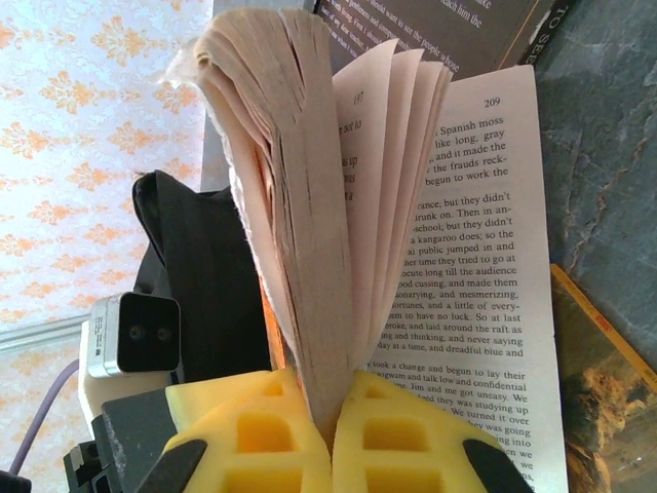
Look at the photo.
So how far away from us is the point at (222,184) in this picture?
54 centimeters

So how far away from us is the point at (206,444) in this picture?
6 centimeters

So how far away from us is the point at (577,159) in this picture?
13 centimeters

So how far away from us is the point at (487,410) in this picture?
16 centimeters

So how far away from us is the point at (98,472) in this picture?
17 centimeters

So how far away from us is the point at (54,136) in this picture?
52 centimeters

